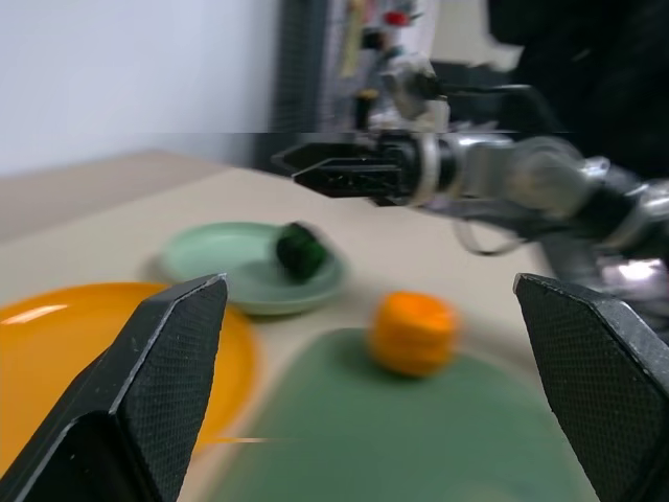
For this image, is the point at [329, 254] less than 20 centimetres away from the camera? no
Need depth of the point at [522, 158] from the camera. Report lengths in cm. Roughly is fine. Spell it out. thirty-four centimetres
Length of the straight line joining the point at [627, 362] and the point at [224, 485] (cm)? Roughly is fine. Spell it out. twenty-two centimetres
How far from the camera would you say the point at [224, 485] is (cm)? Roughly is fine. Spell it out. twenty-two centimetres
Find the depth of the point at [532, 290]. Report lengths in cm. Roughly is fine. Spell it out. nine centimetres
